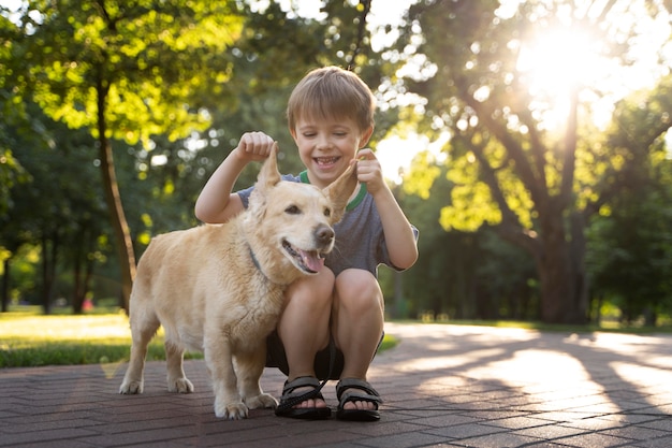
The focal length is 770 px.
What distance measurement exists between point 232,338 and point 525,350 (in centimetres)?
710

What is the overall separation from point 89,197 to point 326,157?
75.0 ft

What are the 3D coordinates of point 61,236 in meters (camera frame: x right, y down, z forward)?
(-11.56, 0.54, 32.28)

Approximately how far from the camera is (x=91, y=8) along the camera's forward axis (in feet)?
41.5

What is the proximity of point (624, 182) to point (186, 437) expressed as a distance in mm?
21289

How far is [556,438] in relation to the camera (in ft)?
11.2

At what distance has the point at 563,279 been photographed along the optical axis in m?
21.5

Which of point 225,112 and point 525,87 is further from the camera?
point 225,112

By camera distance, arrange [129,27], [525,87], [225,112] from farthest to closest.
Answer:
1. [225,112]
2. [525,87]
3. [129,27]

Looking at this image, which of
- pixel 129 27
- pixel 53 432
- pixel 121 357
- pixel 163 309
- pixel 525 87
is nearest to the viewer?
pixel 53 432

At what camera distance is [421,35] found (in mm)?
15820

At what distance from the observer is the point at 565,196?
68.2 ft

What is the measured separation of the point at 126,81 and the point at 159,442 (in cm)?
1156

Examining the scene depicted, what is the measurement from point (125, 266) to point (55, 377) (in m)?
8.59

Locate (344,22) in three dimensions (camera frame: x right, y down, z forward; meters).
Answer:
(0.13, -3.28, 12.45)

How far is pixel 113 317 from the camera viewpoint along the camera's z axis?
22.9 m

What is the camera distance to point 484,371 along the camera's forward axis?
286 inches

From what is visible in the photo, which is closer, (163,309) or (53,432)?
(53,432)

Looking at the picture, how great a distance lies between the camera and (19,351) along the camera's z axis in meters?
7.29

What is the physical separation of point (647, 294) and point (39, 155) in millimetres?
25607

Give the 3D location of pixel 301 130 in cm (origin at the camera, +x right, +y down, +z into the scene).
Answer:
(-20, -54, 442)

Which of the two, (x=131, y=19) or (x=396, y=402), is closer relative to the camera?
(x=396, y=402)

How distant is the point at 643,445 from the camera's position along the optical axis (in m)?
3.29
